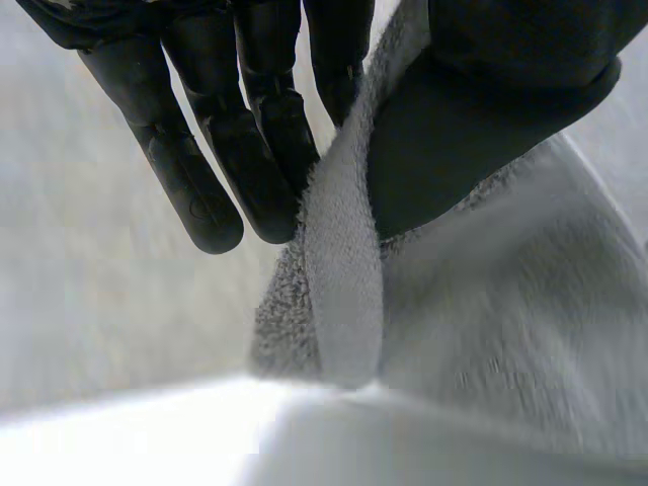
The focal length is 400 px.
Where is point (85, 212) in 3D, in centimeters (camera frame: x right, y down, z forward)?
(-32.5, -4.7, 53.6)

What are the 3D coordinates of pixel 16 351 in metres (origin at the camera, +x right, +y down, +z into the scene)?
(-0.402, 0.138, 0.513)

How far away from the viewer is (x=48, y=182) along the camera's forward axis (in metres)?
0.52

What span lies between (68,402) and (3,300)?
0.16 m

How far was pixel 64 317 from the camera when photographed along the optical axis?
0.53 metres

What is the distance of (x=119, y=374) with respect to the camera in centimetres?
55.5

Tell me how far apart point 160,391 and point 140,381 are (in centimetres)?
3.2

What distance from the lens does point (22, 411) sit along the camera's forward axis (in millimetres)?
517

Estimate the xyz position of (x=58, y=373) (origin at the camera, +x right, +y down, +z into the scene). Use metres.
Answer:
(-0.358, 0.170, 0.529)

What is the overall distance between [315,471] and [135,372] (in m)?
0.32

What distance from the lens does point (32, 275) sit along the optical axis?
1.697 ft

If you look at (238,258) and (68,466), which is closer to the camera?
(68,466)

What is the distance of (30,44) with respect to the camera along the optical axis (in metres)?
0.51

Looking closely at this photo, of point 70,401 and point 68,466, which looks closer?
point 68,466

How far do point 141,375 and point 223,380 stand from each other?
4.56 inches

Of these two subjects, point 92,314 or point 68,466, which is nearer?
point 68,466

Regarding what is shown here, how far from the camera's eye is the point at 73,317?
0.53 metres

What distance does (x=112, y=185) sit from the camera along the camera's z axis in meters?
0.55

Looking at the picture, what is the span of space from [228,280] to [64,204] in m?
0.24

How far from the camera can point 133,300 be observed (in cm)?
55.9

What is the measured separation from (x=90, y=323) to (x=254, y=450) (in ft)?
0.96
